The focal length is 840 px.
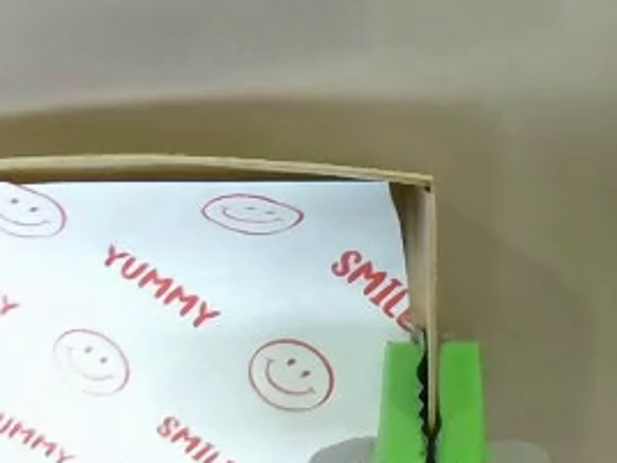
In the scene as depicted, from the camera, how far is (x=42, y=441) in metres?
0.180

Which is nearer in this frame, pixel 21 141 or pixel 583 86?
pixel 583 86

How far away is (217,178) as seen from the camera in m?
0.152

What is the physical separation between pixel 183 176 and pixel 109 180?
1.4 centimetres

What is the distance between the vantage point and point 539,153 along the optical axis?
0.144m

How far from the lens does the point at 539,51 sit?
13.7 centimetres

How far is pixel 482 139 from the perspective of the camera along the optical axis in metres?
0.145

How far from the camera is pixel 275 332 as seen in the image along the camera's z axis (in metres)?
0.156

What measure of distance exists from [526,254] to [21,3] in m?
0.108

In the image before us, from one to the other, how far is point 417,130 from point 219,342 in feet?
0.181

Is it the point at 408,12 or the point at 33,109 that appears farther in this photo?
the point at 33,109

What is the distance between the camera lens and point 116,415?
0.566ft

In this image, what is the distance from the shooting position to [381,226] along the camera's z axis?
14.5 centimetres

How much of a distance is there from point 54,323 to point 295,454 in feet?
0.182

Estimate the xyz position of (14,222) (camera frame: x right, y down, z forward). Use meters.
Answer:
(-0.057, -0.001, 0.156)

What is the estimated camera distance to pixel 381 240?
14.6 centimetres

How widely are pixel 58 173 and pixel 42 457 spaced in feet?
0.226

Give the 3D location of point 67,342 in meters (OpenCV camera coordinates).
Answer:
(-0.050, 0.023, 0.167)

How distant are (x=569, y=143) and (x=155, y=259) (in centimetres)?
7.8

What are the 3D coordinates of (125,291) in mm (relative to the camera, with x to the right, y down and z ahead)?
(-35, 12, 158)
